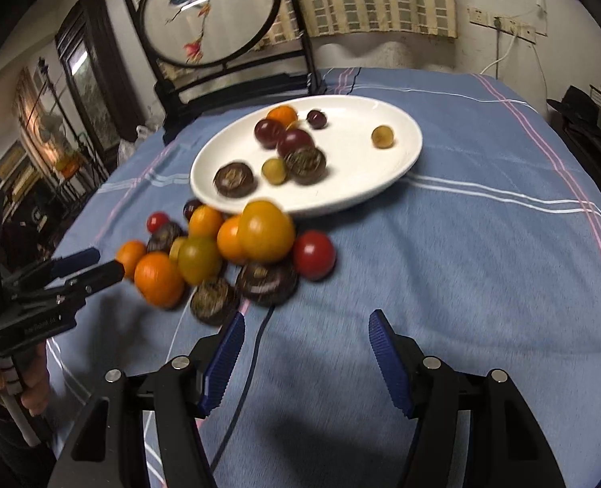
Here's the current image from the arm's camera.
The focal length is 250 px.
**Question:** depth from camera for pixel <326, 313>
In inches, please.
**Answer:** 6.0in

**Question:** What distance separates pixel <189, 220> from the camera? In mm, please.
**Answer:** 224mm

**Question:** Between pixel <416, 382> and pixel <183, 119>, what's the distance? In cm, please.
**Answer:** 63.6cm

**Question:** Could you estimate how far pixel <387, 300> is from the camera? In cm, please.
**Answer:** 14.5cm

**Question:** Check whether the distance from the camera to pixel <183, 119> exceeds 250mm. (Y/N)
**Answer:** Y

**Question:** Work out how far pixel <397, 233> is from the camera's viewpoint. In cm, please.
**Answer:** 17.6cm

